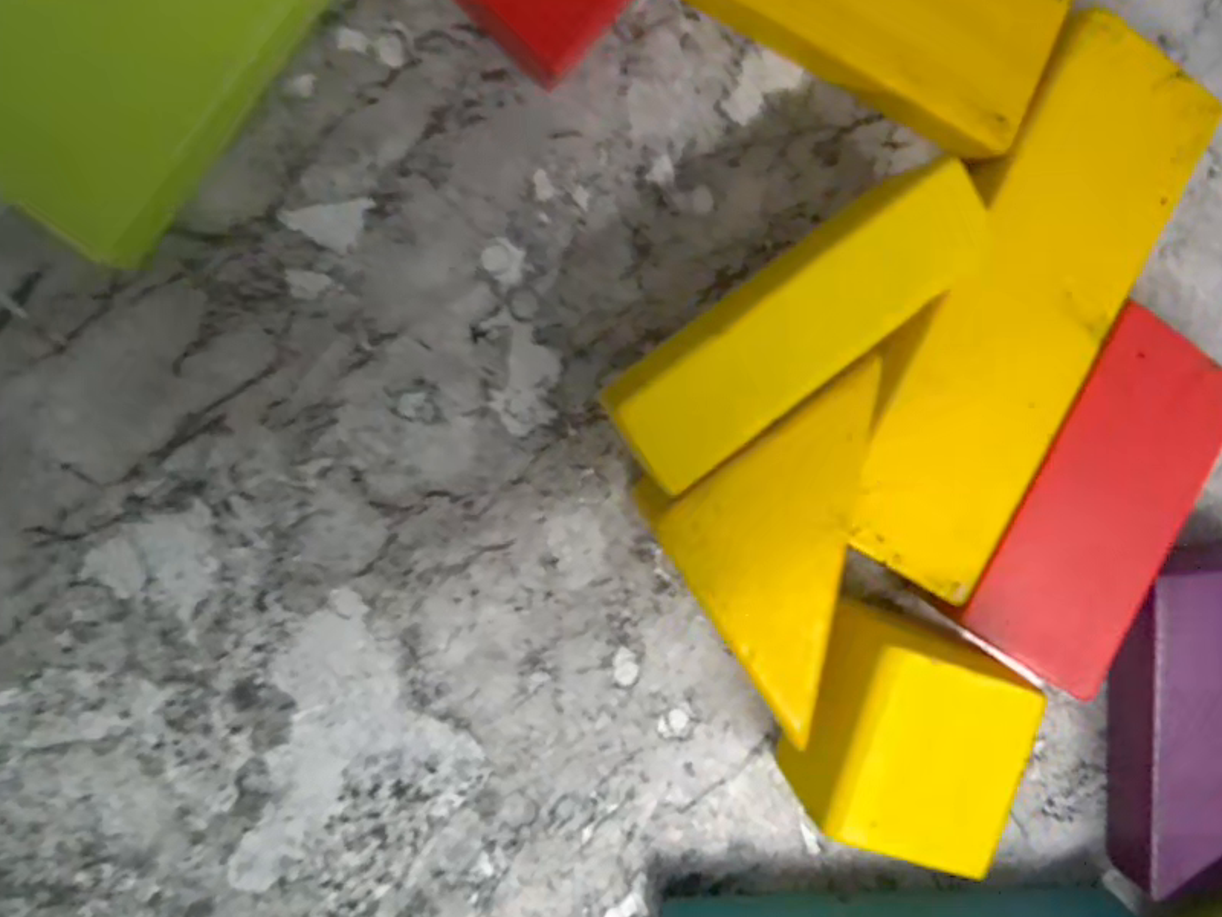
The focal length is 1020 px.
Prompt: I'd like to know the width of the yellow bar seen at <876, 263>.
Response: Approximately 1.7 cm.

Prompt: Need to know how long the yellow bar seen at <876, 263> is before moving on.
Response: Probably 5.9 cm.

